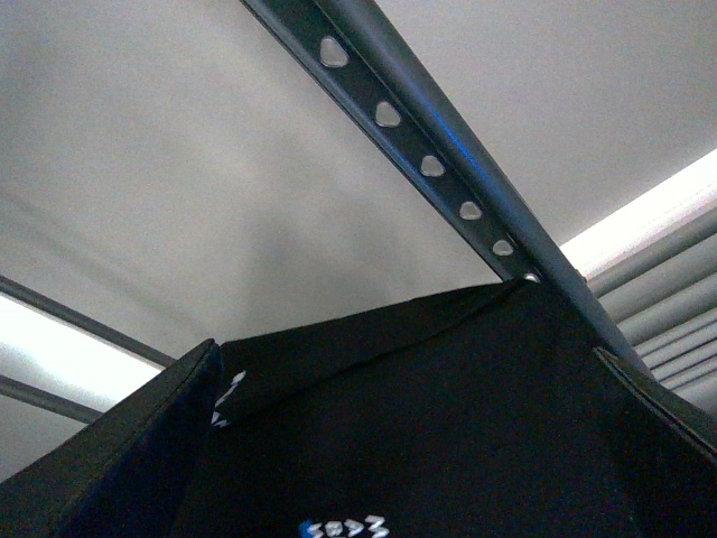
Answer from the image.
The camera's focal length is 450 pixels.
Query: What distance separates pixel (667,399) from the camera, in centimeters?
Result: 8.1 cm
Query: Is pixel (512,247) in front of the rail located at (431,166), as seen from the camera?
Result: no
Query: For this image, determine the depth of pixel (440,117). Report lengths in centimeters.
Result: 29.0 cm
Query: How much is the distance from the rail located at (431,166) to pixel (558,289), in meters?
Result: 0.183 m
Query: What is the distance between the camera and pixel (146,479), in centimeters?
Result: 7.2 cm
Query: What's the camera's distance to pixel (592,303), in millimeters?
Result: 431 mm
